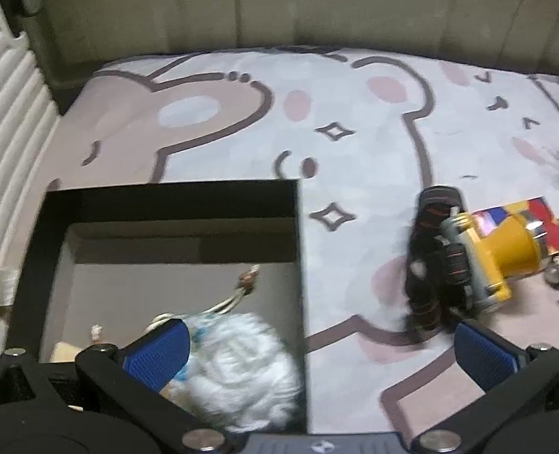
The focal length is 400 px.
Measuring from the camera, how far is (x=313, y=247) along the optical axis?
1.038ft

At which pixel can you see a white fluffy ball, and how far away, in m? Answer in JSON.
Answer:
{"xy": [242, 381], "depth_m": 0.192}

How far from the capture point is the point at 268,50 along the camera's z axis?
0.457 m

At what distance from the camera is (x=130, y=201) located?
11.32 inches

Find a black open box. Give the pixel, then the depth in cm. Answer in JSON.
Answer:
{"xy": [162, 198], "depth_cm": 28.3}

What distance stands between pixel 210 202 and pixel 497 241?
0.210 m

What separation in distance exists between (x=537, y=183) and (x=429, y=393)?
254mm

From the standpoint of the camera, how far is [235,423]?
7.57 inches

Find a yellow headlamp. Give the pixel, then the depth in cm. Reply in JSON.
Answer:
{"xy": [490, 262], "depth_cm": 25.3}

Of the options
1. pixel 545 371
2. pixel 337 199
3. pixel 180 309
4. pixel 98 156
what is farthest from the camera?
pixel 98 156

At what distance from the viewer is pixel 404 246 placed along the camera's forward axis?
315 mm

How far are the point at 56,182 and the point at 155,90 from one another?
0.150 m

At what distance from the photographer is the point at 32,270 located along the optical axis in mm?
251

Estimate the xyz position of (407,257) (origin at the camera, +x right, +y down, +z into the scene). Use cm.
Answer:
(9.3, 2.3, 28.4)

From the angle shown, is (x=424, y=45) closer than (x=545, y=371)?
No

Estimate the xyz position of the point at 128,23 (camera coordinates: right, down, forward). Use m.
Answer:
(-0.196, -0.253, 0.435)

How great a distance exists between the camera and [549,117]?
0.411 meters

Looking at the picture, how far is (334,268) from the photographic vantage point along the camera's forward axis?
1.005ft

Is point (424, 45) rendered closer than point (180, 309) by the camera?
No

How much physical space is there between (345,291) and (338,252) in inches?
1.31
